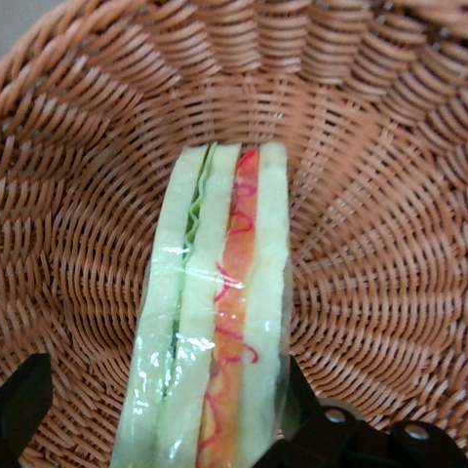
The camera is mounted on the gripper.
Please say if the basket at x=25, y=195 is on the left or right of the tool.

Left.

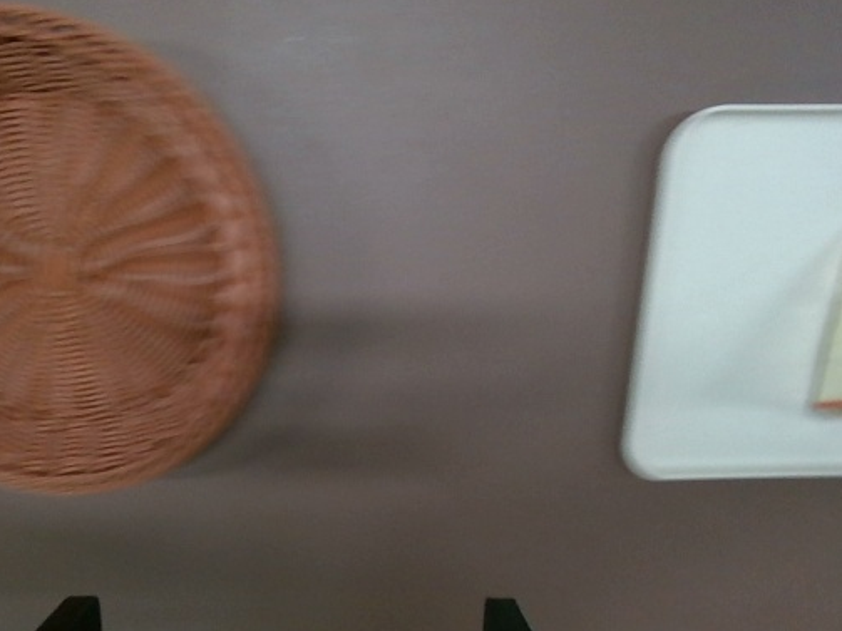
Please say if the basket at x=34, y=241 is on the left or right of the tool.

Left.

